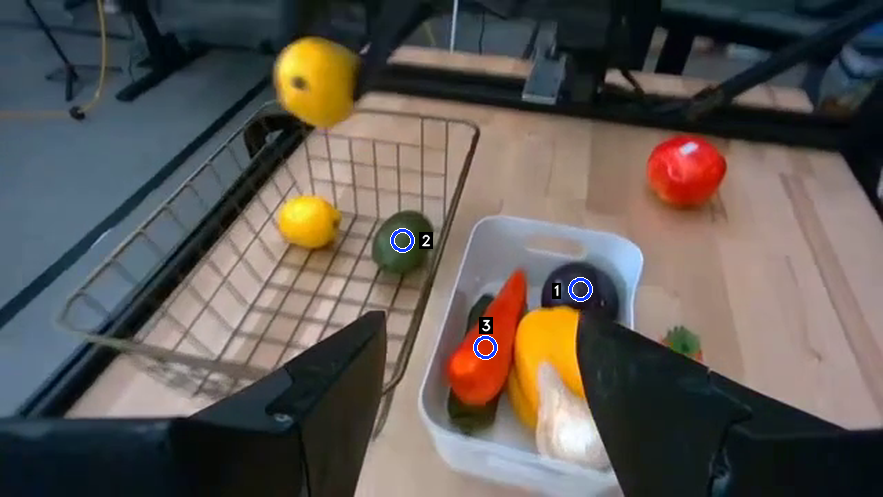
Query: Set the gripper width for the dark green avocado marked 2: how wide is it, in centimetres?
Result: Looks like 6.5cm.
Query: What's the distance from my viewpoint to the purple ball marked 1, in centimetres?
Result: Depth: 35.6cm.
